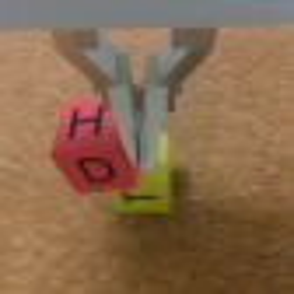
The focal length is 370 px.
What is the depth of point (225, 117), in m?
0.27
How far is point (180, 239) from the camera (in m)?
0.21
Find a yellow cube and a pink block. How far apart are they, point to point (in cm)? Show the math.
Yellow cube: at (152, 194), depth ≈ 21.0 cm
Pink block: at (89, 152), depth ≈ 17.0 cm
Offset across the image ≈ 3.8 cm
Depth offset = 21.0 - 17.0 = 4.0 cm
Total distance = sqrt(offset across the image^2 + depth offset^2) = sqrt(3.8^2 + 4.0^2) = 5.5 cm
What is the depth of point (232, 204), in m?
0.22
